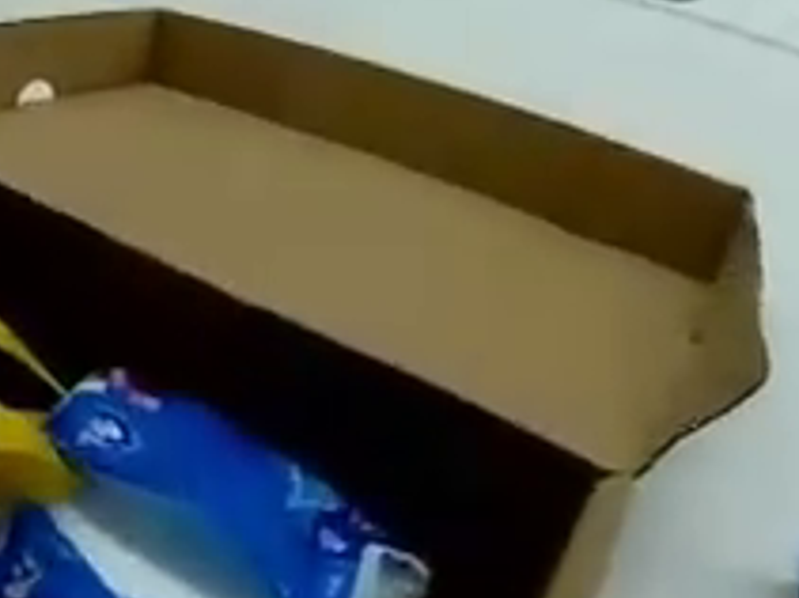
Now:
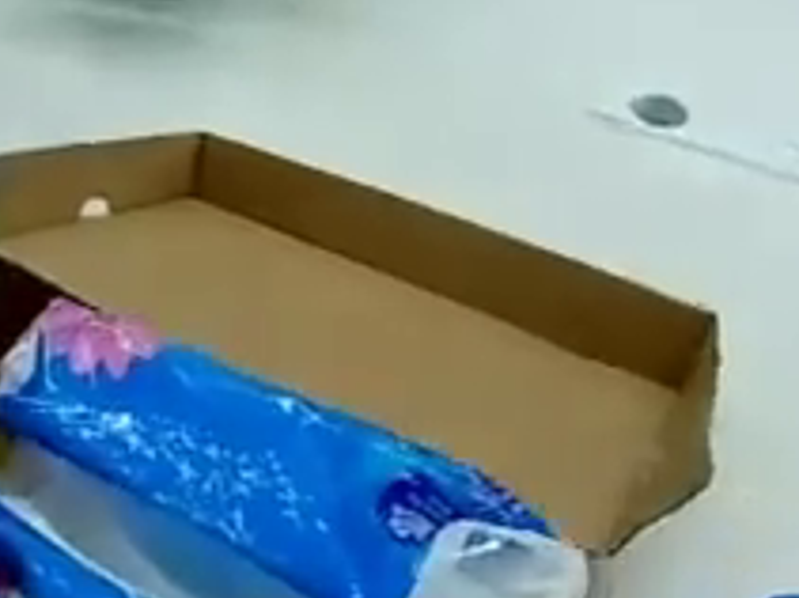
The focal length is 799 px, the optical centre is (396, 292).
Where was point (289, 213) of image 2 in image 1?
[256, 92]
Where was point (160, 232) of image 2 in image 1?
[113, 118]
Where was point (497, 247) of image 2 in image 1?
[492, 117]
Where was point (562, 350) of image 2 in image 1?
[570, 235]
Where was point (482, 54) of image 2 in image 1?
out of view
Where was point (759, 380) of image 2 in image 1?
[798, 273]
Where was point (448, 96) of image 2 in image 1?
out of view
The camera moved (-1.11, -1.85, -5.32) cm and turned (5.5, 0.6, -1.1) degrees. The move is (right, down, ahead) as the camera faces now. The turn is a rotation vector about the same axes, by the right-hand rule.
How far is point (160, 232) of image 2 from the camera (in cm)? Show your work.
Match in image 1: (113, 118)
Lens distortion: too large to triangulate
Estimated depth ≈ 39.3 cm
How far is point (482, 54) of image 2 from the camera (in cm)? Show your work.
Match in image 1: out of view, so can't triangulate
Estimated depth ≈ 59.5 cm
